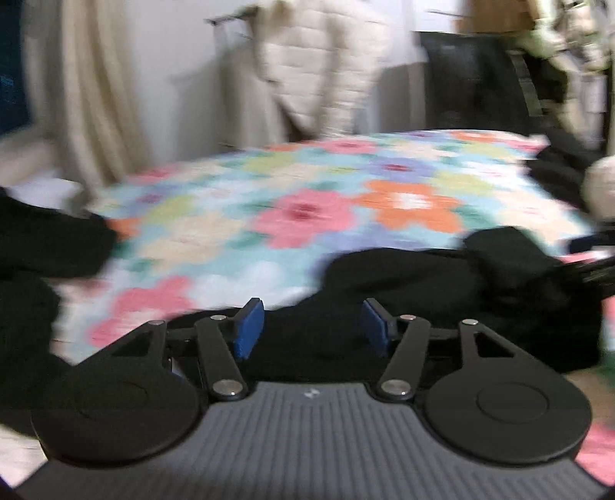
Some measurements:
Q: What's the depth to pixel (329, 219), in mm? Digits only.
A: 424
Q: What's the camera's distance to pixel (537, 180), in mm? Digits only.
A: 449
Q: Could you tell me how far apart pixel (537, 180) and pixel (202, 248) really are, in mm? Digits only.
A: 650
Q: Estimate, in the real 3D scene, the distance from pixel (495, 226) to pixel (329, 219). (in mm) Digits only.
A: 253
